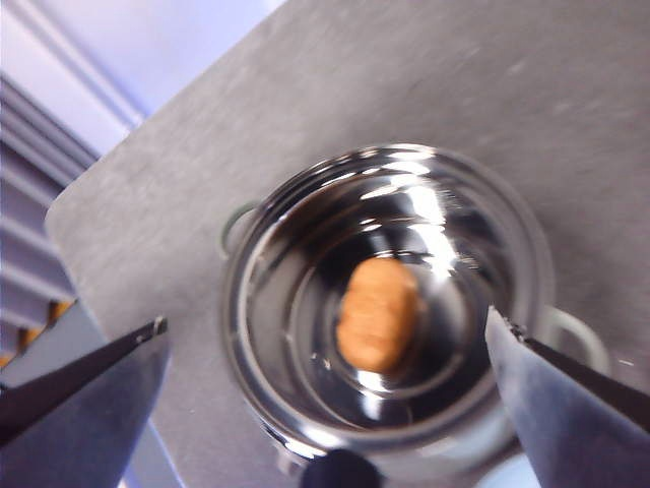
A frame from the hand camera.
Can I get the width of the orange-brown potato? 2.4 inches.
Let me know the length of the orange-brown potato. 3.5 inches.
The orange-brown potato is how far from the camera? 13.5 inches.
